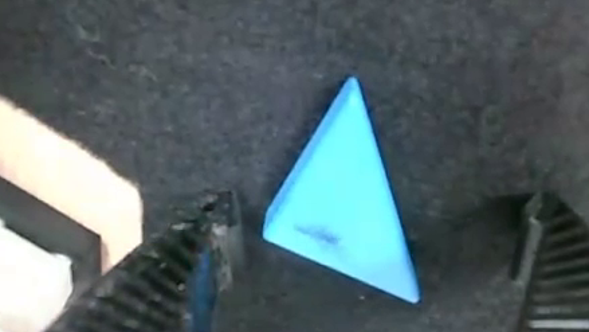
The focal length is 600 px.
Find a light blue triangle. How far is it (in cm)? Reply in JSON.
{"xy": [348, 203], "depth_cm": 11.4}
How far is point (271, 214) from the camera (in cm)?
12.0
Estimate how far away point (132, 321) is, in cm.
9.2
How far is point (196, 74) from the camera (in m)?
0.109
